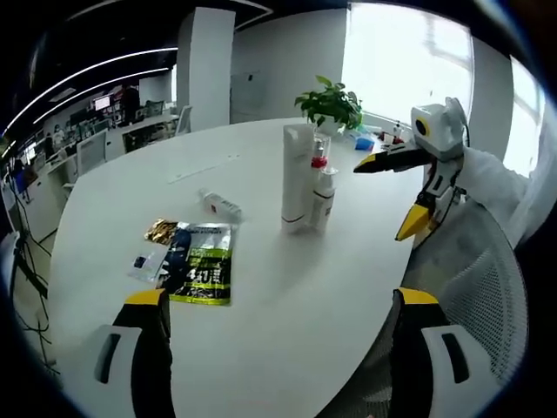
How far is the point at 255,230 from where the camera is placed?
33.0 cm

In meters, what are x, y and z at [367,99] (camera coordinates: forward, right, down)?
(1.910, 1.115, -1.429)

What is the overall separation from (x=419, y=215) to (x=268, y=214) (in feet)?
0.898

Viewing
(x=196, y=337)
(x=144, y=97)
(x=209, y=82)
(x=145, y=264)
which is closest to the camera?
(x=196, y=337)

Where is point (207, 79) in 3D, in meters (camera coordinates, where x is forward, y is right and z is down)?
(2.158, -1.150, -1.998)

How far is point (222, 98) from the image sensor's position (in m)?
2.534

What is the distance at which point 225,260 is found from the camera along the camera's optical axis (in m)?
0.265

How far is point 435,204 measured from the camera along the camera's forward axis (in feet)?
0.529

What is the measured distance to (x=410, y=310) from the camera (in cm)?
6.6

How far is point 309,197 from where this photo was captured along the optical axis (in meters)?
0.294

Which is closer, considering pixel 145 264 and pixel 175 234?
pixel 145 264

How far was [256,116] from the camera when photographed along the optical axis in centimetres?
311.7

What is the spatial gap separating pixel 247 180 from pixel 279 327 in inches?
14.71

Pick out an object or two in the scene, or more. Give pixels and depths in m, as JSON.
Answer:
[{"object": "red collar", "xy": [318, 164], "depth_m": 0.278}, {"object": "potted plant", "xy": [329, 104], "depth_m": 0.835}, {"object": "small white packet", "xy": [145, 266], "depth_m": 0.232}, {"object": "small white spray bottle", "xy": [325, 200], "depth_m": 0.284}, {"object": "white round table", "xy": [288, 295], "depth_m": 0.230}, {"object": "gold sachet", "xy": [161, 231], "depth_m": 0.301}]

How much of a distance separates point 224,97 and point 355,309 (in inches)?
127.73

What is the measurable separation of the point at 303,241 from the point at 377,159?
0.189 m

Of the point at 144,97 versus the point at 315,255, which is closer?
the point at 315,255

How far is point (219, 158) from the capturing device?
23.55 inches
